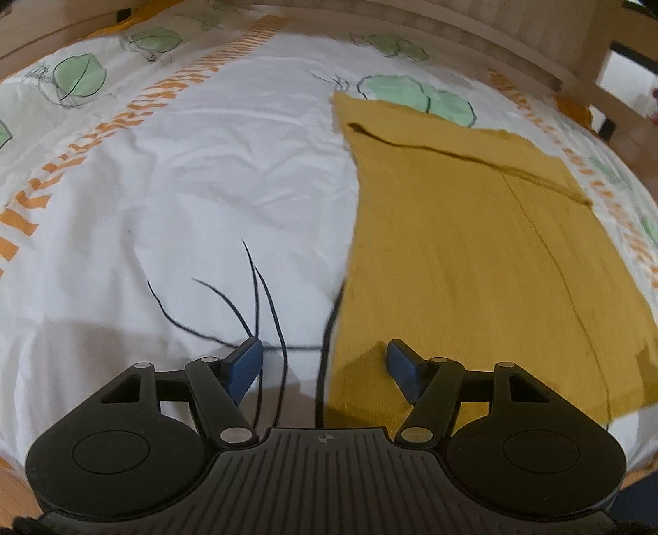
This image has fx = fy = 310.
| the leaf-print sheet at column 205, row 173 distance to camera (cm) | 22.7 |
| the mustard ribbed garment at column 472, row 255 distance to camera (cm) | 21.0 |
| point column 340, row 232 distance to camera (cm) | 20.5 |
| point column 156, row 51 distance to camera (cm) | 45.9 |
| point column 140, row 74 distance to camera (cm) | 40.8 |
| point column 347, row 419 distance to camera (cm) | 12.8 |
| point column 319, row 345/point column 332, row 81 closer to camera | point column 319, row 345 |
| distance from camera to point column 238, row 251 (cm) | 17.8 |
